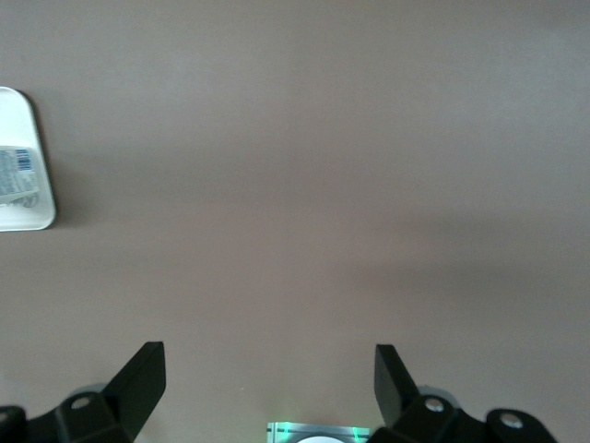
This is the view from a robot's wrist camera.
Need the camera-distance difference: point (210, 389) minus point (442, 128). 0.133 meters
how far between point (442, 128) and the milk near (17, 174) 0.649 meters
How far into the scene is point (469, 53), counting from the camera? 0.498 meters
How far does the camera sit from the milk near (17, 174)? 0.543 meters
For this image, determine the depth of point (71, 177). 0.567 meters
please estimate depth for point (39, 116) 0.544 meters
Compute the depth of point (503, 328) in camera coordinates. 0.604 meters
